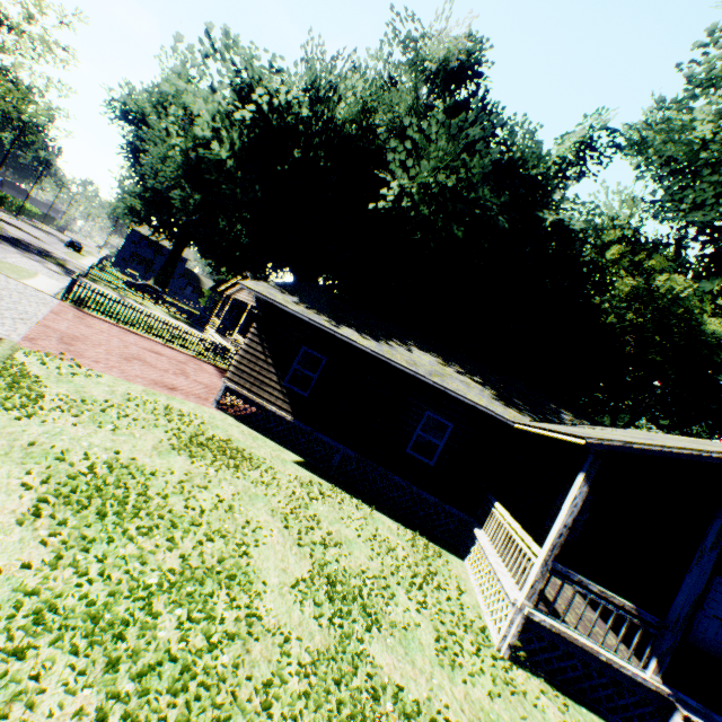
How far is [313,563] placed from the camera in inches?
268

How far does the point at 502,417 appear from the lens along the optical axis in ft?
36.2

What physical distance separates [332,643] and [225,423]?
8.47m

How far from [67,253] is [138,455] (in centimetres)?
5197

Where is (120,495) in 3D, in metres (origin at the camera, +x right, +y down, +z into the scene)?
(-3.87, 2.17, 5.80)

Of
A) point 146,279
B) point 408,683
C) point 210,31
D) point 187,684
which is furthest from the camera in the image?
point 146,279

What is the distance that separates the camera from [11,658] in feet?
10.2

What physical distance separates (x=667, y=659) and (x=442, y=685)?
466 cm

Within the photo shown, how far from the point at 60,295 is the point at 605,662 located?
2488cm

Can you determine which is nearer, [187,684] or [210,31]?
[187,684]

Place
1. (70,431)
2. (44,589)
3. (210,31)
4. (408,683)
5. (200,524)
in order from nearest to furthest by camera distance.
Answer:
(44,589) < (408,683) < (200,524) < (70,431) < (210,31)

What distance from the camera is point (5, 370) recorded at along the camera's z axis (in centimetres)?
792

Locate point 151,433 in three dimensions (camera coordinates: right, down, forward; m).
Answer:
(-5.04, 1.75, 8.70)

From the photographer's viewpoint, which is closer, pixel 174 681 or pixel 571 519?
pixel 174 681

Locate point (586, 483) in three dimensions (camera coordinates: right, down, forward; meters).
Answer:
(4.46, 2.43, 7.15)

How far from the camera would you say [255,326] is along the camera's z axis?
13531mm

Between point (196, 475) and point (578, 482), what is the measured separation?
7944 millimetres

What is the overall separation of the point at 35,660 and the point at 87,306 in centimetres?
1947

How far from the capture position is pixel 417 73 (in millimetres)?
21062

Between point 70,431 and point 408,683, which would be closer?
point 408,683

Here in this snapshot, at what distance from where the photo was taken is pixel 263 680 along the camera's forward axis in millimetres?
4047

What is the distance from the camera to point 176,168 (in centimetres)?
2000

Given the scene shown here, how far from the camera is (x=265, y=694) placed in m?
3.94
